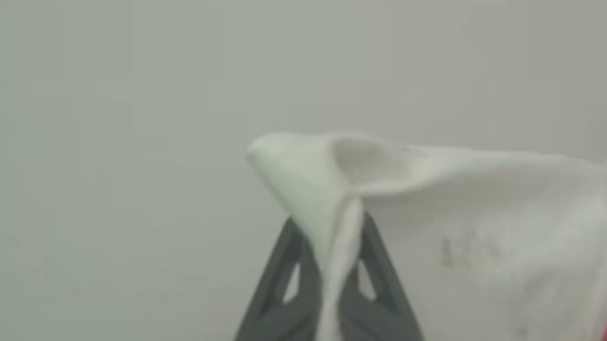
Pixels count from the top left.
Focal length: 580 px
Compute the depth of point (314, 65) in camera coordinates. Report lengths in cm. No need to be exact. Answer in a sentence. From the viewpoint of this photo, point (314, 65) is 37 centimeters away.
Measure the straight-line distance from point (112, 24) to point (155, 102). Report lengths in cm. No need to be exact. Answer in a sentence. Point (112, 24) and point (155, 102) are 5 centimeters apart.
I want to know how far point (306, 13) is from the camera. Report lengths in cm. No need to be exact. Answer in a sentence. From the lens, point (306, 13) is about 36 centimeters away.
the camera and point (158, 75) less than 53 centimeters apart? yes
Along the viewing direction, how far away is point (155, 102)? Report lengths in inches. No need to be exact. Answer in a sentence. The z-distance from the camera to point (155, 102) is 15 inches.
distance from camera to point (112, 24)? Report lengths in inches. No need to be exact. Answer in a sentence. From the lens, point (112, 24) is about 14 inches away.
